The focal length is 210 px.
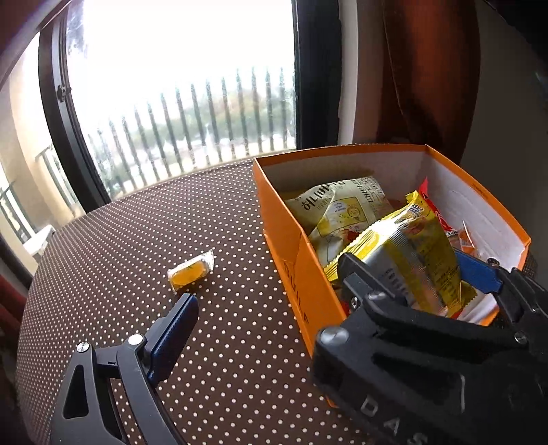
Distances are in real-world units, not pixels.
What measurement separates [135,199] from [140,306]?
11.80 inches

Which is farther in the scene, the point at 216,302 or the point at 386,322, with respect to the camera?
the point at 216,302

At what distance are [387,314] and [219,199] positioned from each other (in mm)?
370

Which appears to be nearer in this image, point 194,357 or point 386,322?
point 386,322

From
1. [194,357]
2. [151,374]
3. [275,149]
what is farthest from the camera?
[275,149]

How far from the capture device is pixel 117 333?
0.217 meters

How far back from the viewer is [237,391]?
0.180 m

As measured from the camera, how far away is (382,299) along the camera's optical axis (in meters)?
0.072

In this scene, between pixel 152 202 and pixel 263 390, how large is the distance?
417 millimetres

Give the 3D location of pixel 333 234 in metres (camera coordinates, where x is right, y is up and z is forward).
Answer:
(0.061, 0.009, 0.218)

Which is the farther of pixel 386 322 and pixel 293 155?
pixel 293 155

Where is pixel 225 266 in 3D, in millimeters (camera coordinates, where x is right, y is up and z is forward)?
(-71, -33, 287)

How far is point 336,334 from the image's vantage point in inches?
2.50

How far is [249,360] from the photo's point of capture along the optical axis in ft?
0.666

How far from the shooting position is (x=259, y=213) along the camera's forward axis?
0.352m

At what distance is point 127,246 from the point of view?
1.061 feet

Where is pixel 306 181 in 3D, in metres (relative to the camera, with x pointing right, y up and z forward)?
(0.040, 0.083, 0.272)

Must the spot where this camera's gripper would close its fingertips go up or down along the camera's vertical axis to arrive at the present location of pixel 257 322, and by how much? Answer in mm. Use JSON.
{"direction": "down", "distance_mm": 58}

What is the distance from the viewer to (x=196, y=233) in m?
0.331

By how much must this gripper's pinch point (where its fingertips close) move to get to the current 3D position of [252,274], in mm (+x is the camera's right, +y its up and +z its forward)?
(-31, -6, 146)

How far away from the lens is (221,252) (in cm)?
30.4

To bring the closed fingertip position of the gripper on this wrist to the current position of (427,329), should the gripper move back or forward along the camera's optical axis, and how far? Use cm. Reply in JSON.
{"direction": "back", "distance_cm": 7.8}

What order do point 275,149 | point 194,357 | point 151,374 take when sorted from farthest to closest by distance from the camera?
point 275,149, point 194,357, point 151,374

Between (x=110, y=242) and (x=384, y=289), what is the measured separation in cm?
46.3

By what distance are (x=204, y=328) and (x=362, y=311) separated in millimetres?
209

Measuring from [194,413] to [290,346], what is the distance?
0.137 meters

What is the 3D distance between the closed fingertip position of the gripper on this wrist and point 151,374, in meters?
0.089
